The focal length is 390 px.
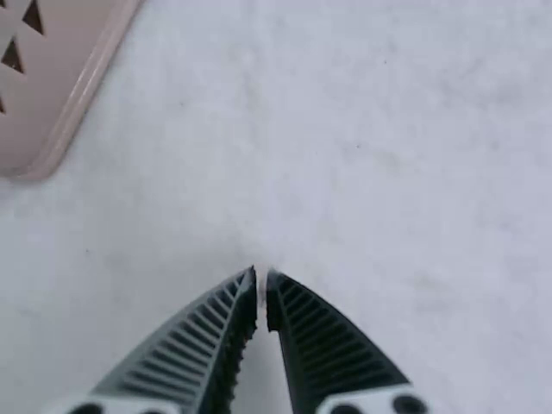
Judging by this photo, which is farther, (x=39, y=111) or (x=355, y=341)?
(x=39, y=111)

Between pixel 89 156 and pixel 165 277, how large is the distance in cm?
7.0

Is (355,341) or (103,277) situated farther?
(103,277)

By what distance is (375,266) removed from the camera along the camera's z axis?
6.54 inches

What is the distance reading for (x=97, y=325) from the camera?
179mm

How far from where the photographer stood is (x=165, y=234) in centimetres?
18.1

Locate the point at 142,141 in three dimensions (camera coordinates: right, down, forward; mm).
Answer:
(-60, -30, 188)

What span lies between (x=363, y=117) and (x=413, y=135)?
0.075 ft

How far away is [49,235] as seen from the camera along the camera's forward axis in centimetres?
18.8

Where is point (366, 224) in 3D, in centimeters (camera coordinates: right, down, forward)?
(4.3, 0.9, 16.9)

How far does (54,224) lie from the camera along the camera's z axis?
0.19 metres

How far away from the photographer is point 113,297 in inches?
7.07

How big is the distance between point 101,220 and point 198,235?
0.157ft

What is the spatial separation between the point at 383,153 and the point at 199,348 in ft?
0.38

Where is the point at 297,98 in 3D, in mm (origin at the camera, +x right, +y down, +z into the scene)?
(14, -48, 180)

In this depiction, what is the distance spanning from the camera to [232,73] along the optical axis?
18.5cm

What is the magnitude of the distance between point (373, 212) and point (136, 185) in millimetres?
109

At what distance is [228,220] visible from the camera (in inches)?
7.00

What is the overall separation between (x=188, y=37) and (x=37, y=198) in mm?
107

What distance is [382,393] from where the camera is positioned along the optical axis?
80 mm
